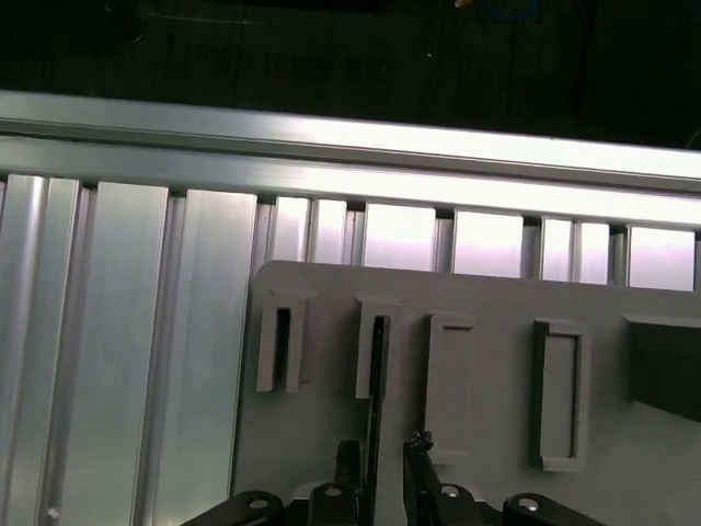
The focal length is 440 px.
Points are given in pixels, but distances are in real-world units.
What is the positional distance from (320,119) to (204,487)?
16.6cm

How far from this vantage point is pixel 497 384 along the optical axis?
181 mm

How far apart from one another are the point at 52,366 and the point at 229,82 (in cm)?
95.6

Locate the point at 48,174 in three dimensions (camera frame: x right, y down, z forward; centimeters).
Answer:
(-13.2, -4.1, 18.9)

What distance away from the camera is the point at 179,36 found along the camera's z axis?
1005 millimetres

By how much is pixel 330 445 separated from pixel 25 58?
4.058 ft

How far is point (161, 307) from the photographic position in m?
0.19

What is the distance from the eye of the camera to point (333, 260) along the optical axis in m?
0.19

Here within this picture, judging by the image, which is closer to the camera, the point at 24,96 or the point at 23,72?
the point at 24,96

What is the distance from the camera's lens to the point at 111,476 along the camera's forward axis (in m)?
0.18

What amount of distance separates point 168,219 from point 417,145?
0.12 meters

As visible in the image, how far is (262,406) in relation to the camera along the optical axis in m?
0.18

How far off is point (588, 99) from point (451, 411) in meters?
1.11

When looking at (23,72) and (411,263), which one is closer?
(411,263)

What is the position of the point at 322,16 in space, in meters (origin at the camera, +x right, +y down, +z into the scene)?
(-0.062, -0.594, 1.016)

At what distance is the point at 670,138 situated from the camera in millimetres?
1038

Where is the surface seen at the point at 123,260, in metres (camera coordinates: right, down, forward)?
(-0.098, -0.004, 0.187)

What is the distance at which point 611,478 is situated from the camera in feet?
0.59

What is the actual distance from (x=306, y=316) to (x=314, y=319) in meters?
0.01

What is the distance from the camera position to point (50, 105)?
0.19m

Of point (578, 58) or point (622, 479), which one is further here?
point (578, 58)
